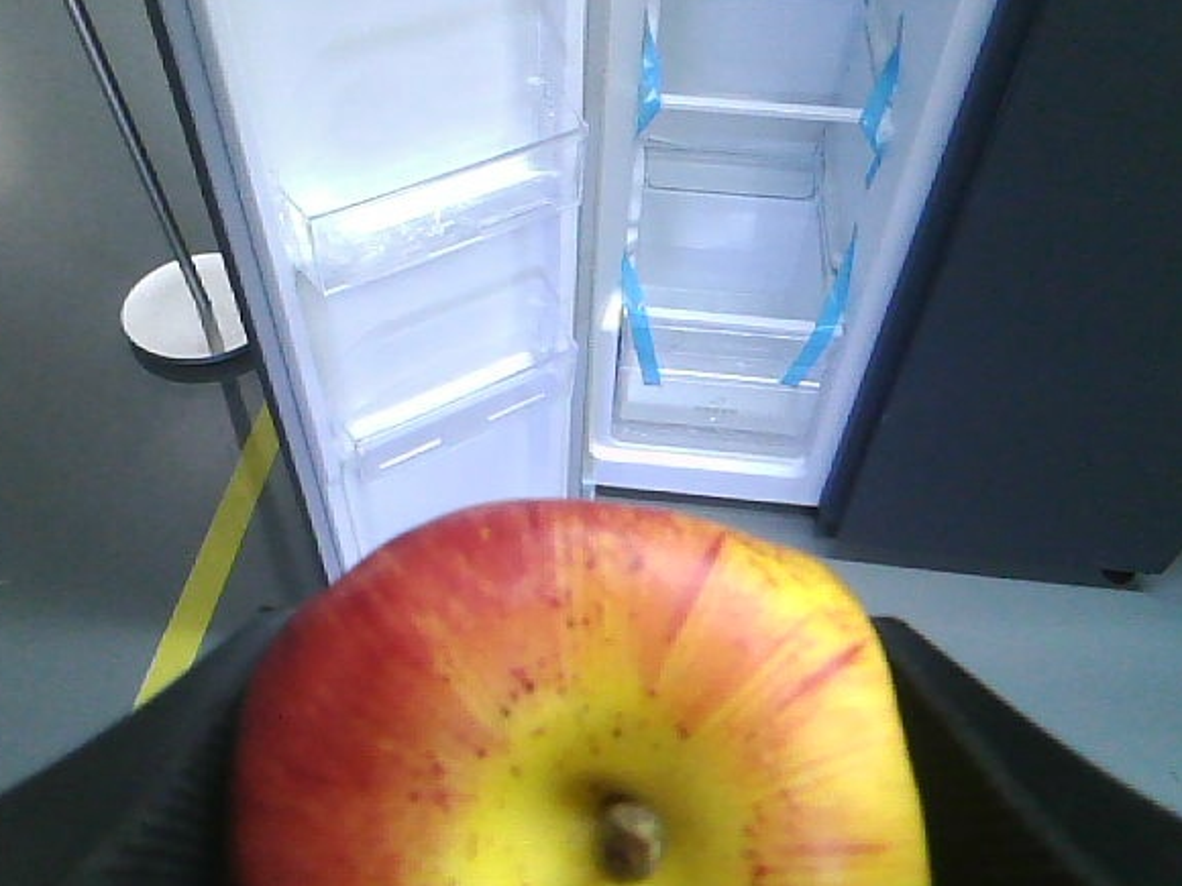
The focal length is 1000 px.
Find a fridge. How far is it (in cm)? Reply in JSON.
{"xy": [569, 237], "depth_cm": 105.7}
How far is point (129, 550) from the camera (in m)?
1.498
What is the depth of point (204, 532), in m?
1.521
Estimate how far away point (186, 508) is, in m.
1.553
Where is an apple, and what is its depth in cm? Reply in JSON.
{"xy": [569, 726], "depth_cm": 8.9}
